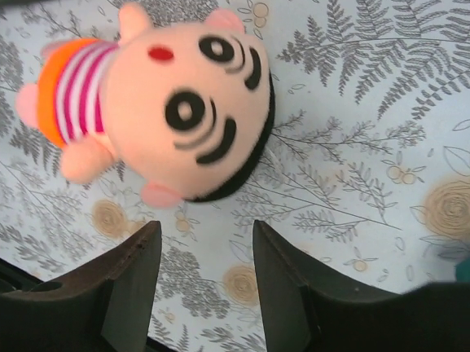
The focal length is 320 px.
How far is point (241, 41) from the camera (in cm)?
18.9
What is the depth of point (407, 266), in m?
0.238
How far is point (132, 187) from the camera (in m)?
0.300
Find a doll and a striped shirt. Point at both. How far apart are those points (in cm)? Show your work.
Doll: at (173, 102), depth ≈ 16.7 cm
Striped shirt: at (71, 81), depth ≈ 20.6 cm
Gap across the image ≈ 7.5 cm
Depth gap = 20.6 - 16.7 = 3.9 cm
Distance = √(gap across the image² + depth gap²) = √(7.5² + 3.9²) = 8.5 cm
